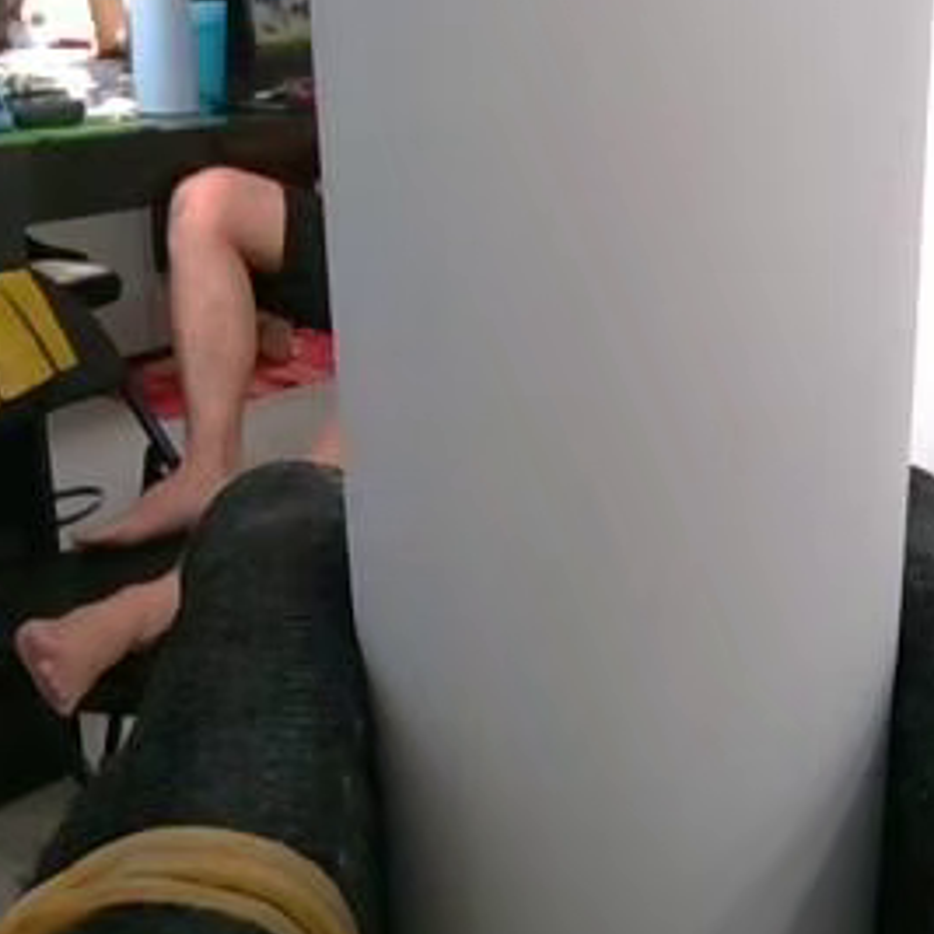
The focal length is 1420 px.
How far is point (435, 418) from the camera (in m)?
0.067
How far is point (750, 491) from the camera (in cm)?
6.4
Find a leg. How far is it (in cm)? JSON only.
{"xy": [617, 425], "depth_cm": 6.2}
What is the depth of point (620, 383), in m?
0.062
